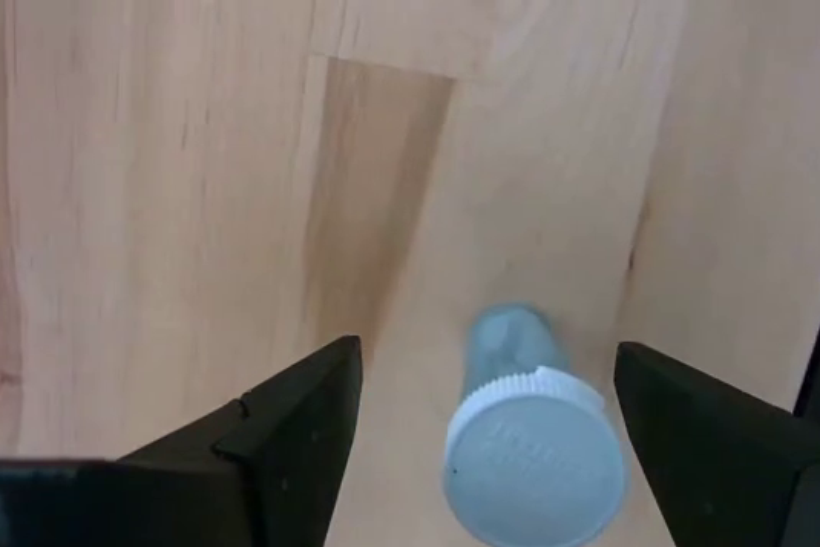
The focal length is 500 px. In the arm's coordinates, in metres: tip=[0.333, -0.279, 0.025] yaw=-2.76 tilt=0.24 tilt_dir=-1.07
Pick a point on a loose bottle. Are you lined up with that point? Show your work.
Loose bottle: at (529, 437)
Spot straight below the gripper: (497, 366)
Gap right in the image ≈ 0.004 m
Gap up in the image ≈ -0.003 m
Image right, in the arm's axes = (cos(yaw), sin(yaw)) = (cos(-2.76), sin(-2.76)) = (-0.928, -0.372)
Image up, in the arm's axes = (-sin(yaw), cos(yaw)) = (0.372, -0.928)
Move = gap right × image right + gap up × image up = 0.004 × (-0.928, -0.372) + (-0.003) × (0.372, -0.928) = (-0.005, 0.001) m
New position = tip + move = (0.333, -0.279) + (-0.005, 0.001) = (0.328, -0.278) m
Length of the move = √((-0.005)² + 0.001²) = 0.005 m
Lined up (within 0.02 m)? 0.005 < 0.02, so yes
